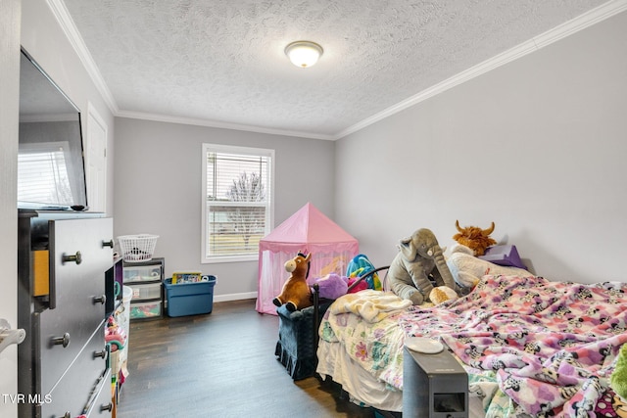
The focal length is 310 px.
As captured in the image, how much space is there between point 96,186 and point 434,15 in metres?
3.22

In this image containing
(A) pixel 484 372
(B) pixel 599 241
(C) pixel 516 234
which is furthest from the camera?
(C) pixel 516 234

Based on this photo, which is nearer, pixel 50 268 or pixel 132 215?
pixel 50 268

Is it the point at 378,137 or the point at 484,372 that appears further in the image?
the point at 378,137

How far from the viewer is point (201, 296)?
12.2 ft

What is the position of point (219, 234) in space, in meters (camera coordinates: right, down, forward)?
(-1.33, 0.36, 4.33)

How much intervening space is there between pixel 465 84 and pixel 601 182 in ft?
4.41

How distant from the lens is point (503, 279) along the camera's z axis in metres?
2.01

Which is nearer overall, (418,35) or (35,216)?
(35,216)

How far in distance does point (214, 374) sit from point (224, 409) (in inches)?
18.2

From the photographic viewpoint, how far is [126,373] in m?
2.25

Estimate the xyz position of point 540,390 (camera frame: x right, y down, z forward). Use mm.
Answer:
(764, 611, 1029)

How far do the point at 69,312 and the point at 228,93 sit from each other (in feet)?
8.94

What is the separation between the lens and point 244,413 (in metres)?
1.90

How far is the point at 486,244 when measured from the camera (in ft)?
7.89

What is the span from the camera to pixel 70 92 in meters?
2.15

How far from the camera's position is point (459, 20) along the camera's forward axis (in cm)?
196

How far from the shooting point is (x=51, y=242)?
776mm

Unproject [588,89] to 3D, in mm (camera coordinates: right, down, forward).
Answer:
(1758, -765, 1955)

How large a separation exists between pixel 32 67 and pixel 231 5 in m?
1.11

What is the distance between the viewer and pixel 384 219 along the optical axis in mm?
3781

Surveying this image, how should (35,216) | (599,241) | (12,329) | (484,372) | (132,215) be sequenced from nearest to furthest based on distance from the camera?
(12,329) < (35,216) < (484,372) < (599,241) < (132,215)

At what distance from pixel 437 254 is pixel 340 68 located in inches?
67.9
